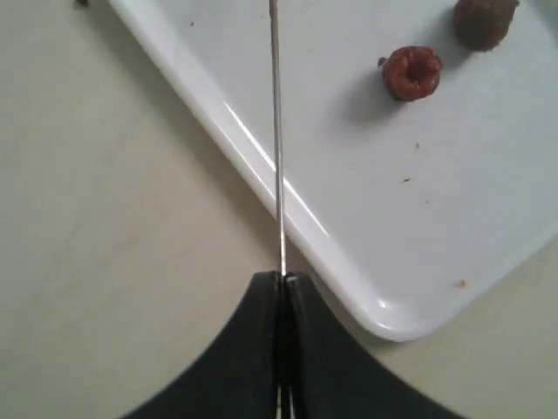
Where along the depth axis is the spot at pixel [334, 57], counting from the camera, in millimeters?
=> Depth: 220 mm.
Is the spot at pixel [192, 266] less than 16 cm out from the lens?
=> no
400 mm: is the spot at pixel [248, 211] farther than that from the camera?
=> no
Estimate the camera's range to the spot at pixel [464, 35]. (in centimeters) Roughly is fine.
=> Roughly 22 cm.
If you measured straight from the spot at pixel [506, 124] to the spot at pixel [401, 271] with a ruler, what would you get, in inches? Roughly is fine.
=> I get 4 in.
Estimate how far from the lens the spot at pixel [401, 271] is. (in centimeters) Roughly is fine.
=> It's 23 cm away.
